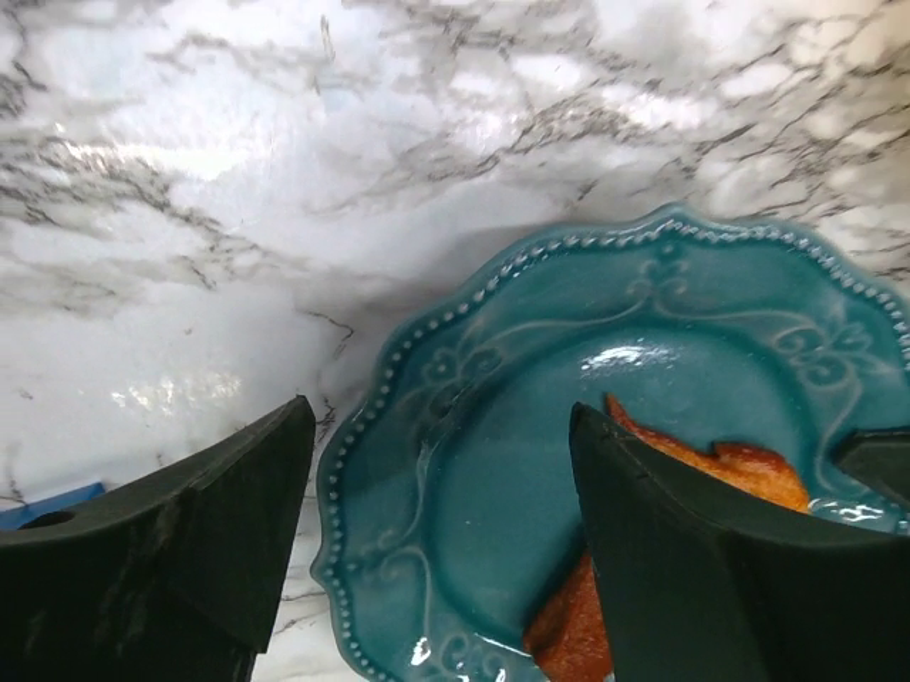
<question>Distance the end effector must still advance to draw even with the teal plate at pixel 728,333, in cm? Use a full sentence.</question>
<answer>Depth-wise, along the approach, the teal plate at pixel 728,333 lies in front of the fingers by 3.2 cm.</answer>
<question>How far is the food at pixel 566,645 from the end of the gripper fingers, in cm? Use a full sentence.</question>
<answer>The Euclidean distance from the gripper fingertips to the food at pixel 566,645 is 9.7 cm.</answer>
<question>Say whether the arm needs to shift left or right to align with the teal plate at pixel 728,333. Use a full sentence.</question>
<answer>To center on the teal plate at pixel 728,333, the arm must translate right.</answer>
